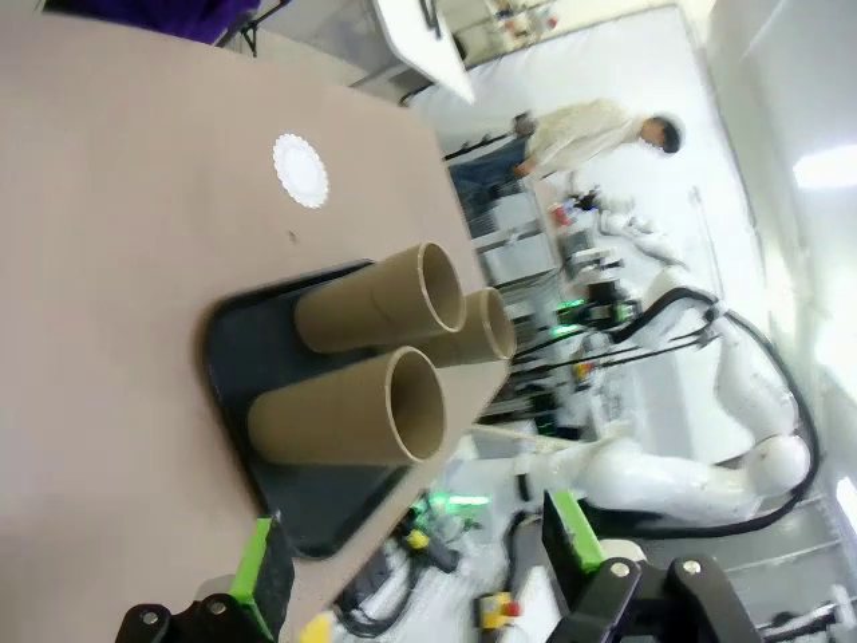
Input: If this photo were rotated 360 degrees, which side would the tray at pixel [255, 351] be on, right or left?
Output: left
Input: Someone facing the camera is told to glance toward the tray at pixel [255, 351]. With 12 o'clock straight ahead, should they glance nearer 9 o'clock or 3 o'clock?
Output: 3 o'clock
